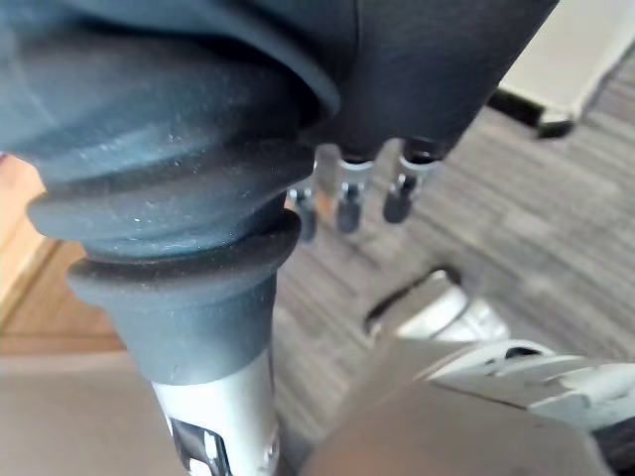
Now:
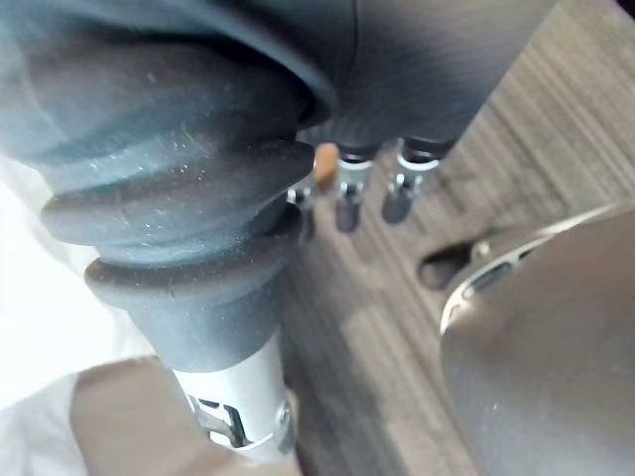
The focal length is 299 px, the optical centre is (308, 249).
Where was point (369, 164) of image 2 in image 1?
on the gripper
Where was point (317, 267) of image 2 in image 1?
[279, 362]
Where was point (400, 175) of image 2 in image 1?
on the gripper
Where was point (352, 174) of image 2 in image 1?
on the gripper
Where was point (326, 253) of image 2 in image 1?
[283, 346]
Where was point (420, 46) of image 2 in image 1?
on the gripper
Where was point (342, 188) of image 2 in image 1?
on the gripper
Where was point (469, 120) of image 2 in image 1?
on the gripper
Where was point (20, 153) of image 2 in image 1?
on the gripper
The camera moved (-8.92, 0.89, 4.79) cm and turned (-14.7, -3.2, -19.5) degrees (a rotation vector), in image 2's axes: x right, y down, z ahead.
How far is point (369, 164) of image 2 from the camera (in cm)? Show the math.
Same point in image 1: it moves with the camera, so can't triangulate
Estimated depth ≈ 14.8 cm
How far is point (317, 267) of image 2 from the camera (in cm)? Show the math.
Same point in image 1: (279, 362)
Lens distortion: small
Without the rotation = (279, 362) rotated by (14.7, 3.2, 19.5) degrees = (275, 269)
Shift in x = 275 - 317 = -42 px
Pixels from centre = 275 - 308 = -33 px
Depth = (focal length × move right - pixels from centre × move ahead) / shift = (299 × (-8.92) - (-33) × 4.79) / (-42) = (-2667.08 - (-158.07)) / (-42) = -2509.01 / (-42) = 59.7 cm
